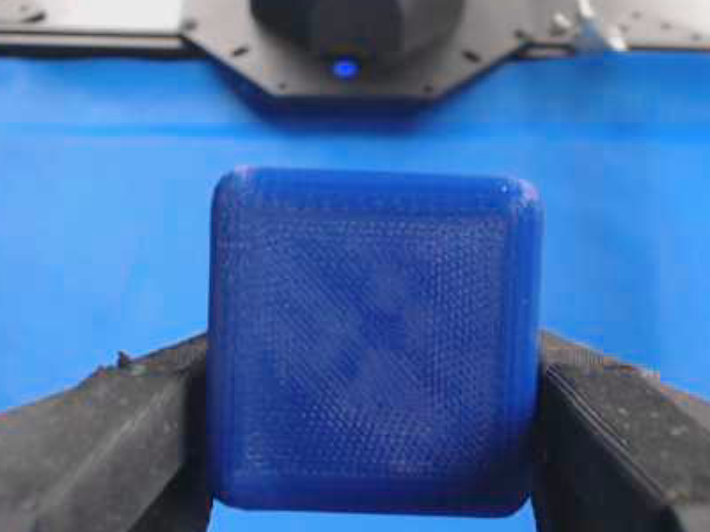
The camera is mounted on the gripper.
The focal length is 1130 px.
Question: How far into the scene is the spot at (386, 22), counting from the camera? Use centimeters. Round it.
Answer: 57 centimeters

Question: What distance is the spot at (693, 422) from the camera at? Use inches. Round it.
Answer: 4 inches

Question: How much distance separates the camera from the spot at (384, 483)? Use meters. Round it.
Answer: 0.12 meters

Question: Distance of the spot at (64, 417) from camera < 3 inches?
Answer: nope

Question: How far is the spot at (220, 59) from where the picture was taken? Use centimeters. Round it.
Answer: 58 centimeters

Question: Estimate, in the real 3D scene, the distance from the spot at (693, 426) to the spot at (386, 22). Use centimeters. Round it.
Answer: 48 centimeters

